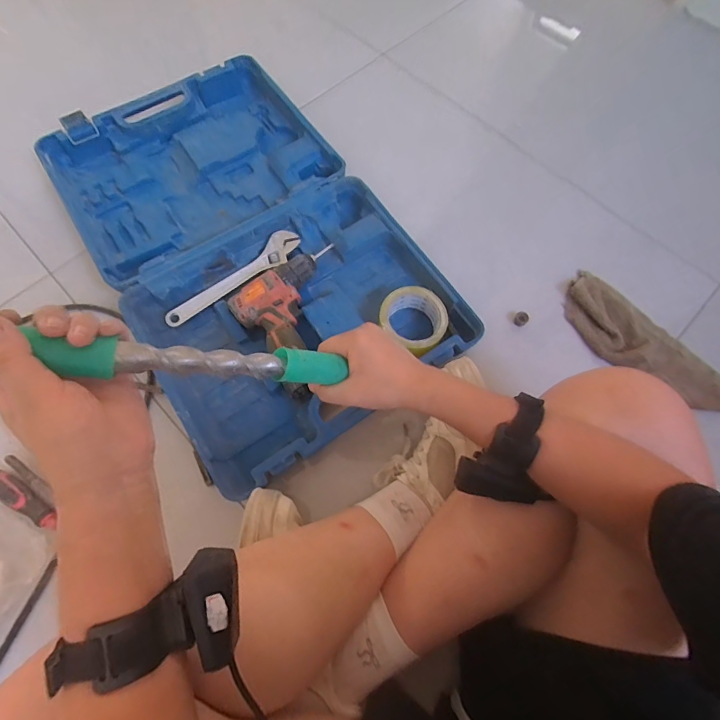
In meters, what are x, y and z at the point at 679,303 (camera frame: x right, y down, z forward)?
(0.650, -0.115, 0.815)

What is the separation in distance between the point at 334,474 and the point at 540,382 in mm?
362

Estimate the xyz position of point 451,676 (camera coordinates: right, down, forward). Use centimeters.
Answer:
(10.8, 37.2, 47.0)

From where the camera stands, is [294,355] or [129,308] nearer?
[294,355]

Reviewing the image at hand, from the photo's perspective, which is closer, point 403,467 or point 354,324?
point 403,467

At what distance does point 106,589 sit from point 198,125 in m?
0.806

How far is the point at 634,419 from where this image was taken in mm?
388

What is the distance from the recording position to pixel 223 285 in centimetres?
64.5

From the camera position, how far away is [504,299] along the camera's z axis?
660 mm

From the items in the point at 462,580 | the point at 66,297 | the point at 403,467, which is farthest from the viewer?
the point at 66,297

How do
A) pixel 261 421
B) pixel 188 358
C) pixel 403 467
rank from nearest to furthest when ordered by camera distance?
pixel 188 358, pixel 403 467, pixel 261 421

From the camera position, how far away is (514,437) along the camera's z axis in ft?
1.093

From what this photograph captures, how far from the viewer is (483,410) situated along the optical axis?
34.3cm

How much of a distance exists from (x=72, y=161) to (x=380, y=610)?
35.27 inches

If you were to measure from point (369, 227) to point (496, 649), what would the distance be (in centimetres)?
58.5

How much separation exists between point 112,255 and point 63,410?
0.527 metres

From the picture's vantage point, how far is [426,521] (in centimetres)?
47.5

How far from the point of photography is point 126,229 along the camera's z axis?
679 mm

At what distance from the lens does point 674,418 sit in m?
0.379

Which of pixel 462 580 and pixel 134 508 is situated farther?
pixel 462 580

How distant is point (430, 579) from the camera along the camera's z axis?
40.0 cm

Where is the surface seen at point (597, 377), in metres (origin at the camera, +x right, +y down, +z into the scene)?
(0.239, 0.018, 0.403)

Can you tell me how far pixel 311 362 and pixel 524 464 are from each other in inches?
7.98
